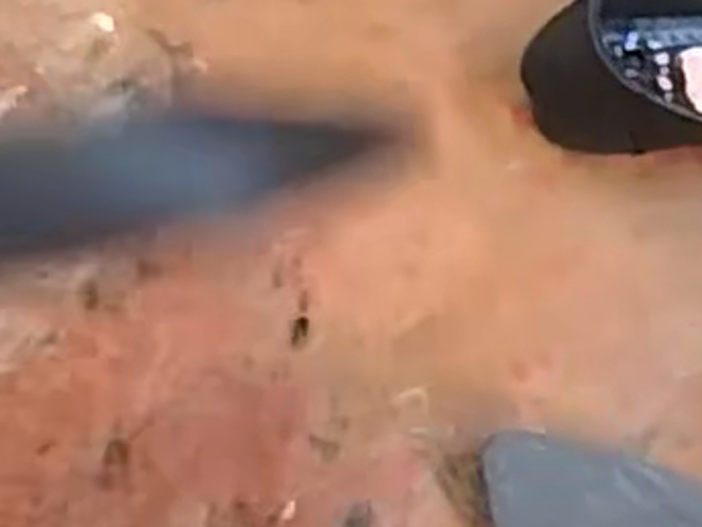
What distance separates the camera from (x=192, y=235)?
510mm

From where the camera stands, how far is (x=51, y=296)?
0.503 metres

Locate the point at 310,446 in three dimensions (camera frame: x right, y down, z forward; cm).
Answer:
(-1.4, 6.6, 48.7)

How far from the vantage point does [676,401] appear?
1.584ft

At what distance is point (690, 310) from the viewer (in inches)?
19.51

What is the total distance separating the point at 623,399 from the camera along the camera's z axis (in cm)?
48.5

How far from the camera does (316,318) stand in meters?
0.501

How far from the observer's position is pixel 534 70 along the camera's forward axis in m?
0.497

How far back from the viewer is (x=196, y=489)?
1.586ft

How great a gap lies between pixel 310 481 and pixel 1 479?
109 mm

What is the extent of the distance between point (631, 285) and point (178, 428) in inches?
6.95

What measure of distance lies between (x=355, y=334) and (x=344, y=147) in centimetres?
10.1

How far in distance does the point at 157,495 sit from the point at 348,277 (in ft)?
0.341

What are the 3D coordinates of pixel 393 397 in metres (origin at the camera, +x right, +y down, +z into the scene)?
(0.016, 0.049, 0.491)

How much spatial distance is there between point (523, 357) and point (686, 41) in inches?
5.83

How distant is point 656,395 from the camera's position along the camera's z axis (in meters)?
0.484

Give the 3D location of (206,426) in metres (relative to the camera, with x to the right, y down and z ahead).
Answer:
(-0.052, 0.058, 0.491)

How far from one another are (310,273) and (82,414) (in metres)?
0.096
